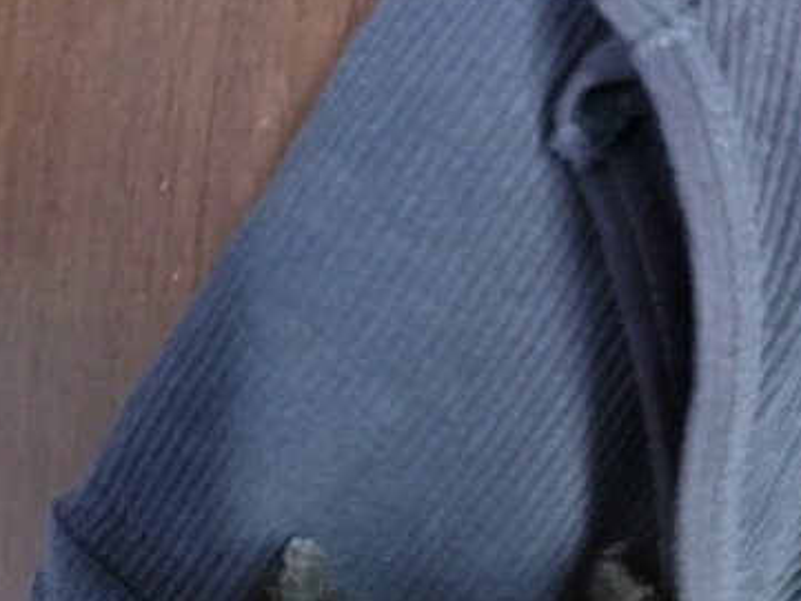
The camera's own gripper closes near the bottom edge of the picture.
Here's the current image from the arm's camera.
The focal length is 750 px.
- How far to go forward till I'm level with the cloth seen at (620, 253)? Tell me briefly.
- About 16mm, forward only.
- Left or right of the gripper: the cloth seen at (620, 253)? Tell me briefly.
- Going by the photo, right.
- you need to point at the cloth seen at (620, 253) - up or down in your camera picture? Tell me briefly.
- Go up.
